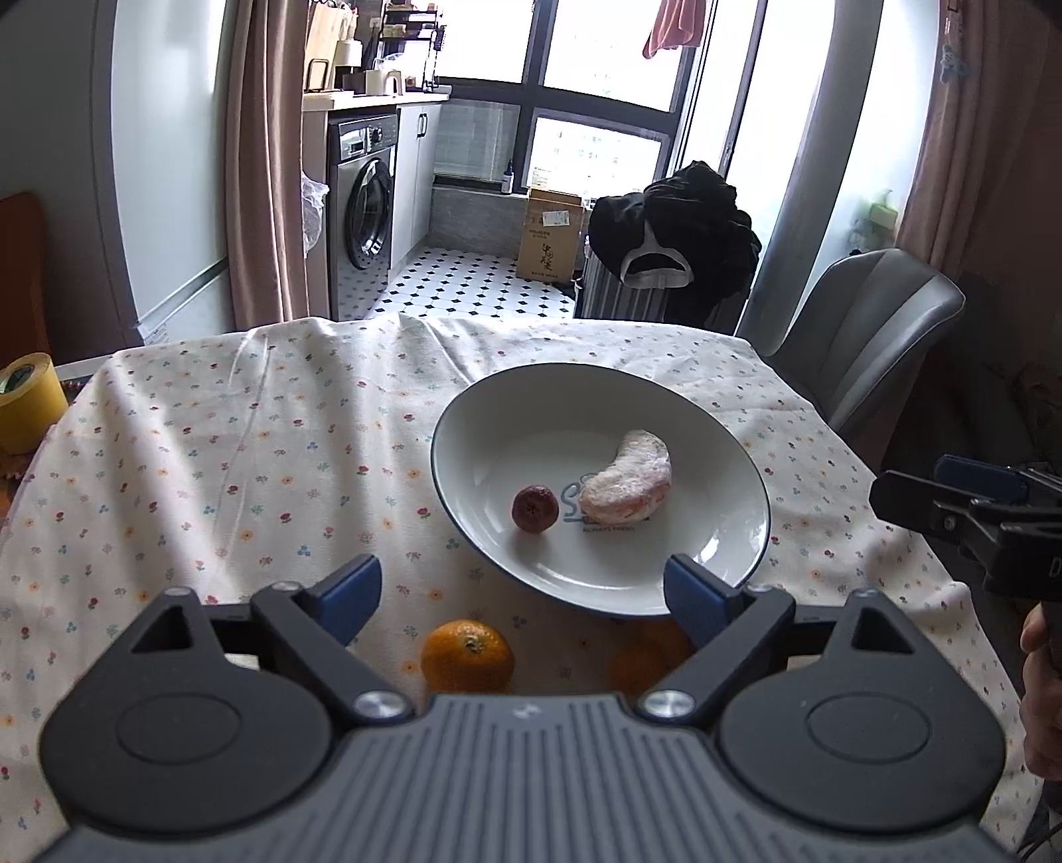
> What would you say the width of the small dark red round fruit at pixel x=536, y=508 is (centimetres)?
2.6 cm
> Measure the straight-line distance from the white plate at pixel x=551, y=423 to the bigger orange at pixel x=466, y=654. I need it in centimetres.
18.9 cm
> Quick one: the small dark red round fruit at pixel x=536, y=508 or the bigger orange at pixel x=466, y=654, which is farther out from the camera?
the small dark red round fruit
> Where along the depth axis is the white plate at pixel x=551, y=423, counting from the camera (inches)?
13.5 in
